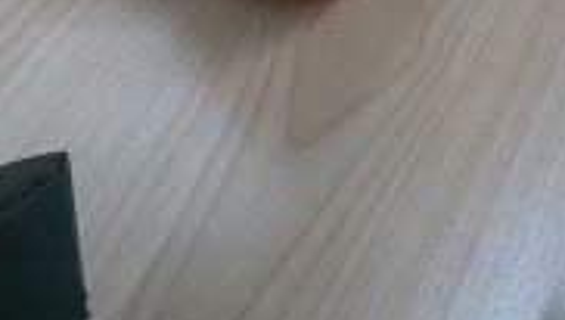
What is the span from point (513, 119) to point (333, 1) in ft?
0.148

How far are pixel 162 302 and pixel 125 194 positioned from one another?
0.021m

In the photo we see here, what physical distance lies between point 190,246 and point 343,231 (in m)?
0.026

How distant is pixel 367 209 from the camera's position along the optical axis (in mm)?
117

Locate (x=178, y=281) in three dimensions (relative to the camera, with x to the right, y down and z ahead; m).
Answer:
(-0.016, 0.019, 0.110)

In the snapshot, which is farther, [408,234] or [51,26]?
[51,26]

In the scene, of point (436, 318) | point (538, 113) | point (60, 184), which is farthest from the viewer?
point (538, 113)

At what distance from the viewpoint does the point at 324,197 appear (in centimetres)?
11.8

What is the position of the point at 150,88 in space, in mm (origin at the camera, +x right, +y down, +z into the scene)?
(-25, -13, 130)

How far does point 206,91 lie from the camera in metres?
0.129

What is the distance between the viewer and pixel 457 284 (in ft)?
0.362

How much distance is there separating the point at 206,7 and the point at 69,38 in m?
0.027

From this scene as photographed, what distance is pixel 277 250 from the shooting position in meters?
0.113

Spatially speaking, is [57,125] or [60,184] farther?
[57,125]

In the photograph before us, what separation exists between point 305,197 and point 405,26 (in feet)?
0.150

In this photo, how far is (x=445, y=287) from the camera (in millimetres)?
110

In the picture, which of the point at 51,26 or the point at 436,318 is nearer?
the point at 436,318

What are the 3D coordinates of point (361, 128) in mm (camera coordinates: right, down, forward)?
(15, -6, 126)

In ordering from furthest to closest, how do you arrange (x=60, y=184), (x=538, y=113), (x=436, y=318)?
1. (x=538, y=113)
2. (x=436, y=318)
3. (x=60, y=184)

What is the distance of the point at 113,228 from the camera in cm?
11.5

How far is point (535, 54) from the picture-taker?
0.136 meters

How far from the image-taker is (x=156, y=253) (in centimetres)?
11.2

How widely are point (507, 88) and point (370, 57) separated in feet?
0.092
